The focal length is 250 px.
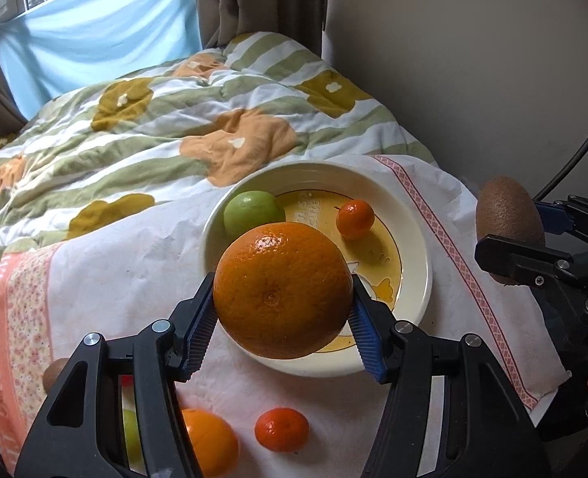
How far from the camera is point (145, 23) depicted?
700mm

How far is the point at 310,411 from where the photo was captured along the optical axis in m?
0.166

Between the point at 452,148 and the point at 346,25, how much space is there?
726 mm

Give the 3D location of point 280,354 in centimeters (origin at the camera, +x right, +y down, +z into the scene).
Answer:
(-0.5, 4.3, 8.6)

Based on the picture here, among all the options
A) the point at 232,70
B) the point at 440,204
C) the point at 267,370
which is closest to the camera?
the point at 267,370

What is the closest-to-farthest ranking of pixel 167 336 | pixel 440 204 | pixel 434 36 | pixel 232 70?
1. pixel 167 336
2. pixel 440 204
3. pixel 434 36
4. pixel 232 70

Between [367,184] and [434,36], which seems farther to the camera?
[434,36]

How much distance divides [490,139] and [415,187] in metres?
0.523

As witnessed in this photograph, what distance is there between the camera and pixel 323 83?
688mm

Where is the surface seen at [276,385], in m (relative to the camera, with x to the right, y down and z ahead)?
(-0.012, 0.118, 0.175)

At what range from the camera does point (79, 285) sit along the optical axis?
191mm

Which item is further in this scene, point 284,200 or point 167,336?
point 284,200

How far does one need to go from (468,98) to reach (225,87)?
734 millimetres

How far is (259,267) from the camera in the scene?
84 millimetres

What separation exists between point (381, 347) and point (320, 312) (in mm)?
24

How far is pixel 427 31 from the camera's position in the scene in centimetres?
50.3

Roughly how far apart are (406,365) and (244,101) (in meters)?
0.710

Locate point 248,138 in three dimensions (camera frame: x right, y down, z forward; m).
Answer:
(-0.108, -0.236, 0.548)

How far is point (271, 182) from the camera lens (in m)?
0.243

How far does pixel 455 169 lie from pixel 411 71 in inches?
14.86

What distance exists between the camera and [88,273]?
0.199 metres

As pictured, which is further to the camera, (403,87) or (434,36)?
(403,87)

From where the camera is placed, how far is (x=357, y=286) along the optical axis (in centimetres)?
10.2
